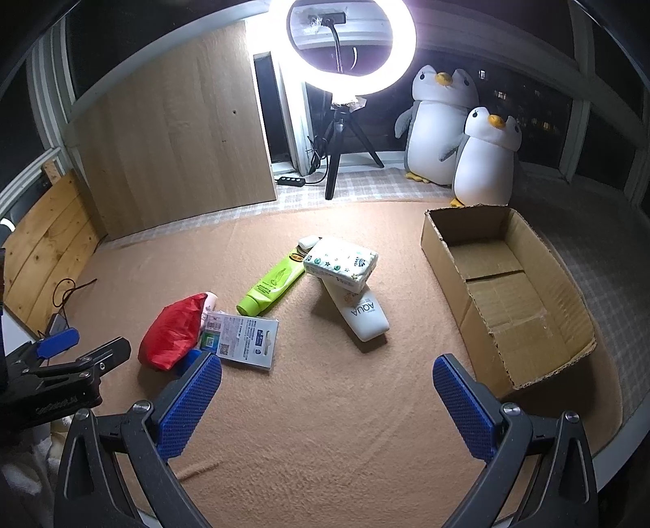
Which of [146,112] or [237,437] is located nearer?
[237,437]

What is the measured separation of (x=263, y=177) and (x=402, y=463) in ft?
1.704

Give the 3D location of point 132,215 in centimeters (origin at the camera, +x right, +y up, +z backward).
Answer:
(-51.0, 17.7, -49.9)

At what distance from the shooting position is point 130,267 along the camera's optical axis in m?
0.434

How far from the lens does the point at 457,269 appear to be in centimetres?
24.6

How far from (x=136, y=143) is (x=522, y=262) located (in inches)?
31.42

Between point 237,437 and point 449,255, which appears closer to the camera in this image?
point 237,437

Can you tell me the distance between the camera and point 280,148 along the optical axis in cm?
55.6

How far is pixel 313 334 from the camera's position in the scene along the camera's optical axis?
290mm

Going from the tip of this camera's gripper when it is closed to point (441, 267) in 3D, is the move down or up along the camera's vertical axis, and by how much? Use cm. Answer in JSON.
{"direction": "up", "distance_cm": 5.4}

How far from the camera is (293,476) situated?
18.7 centimetres

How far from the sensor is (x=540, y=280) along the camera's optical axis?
265 millimetres

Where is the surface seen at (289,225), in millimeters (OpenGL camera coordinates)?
(-65, 100, -433)

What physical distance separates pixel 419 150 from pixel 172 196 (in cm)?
55.8

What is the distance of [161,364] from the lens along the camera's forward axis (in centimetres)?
21.6

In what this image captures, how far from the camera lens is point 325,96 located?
40.3 centimetres

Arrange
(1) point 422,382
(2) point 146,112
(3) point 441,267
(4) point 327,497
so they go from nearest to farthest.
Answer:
(4) point 327,497, (1) point 422,382, (3) point 441,267, (2) point 146,112

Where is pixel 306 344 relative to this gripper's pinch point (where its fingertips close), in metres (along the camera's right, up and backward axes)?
(-0.023, -0.036, -0.154)

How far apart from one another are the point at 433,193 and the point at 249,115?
39.9 centimetres

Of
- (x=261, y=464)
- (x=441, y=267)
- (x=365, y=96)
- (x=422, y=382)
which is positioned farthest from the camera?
(x=365, y=96)

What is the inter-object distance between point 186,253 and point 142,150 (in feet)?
0.953

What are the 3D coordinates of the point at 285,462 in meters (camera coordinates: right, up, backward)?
(-0.039, -0.177, -0.197)

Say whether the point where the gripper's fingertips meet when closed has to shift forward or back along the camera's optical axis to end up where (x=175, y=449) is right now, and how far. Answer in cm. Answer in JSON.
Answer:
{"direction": "back", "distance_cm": 6.9}

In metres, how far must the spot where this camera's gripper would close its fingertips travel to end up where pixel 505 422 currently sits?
0.093

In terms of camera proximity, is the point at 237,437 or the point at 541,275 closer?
the point at 237,437

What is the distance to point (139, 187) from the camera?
456 millimetres

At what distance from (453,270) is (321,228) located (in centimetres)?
23.1
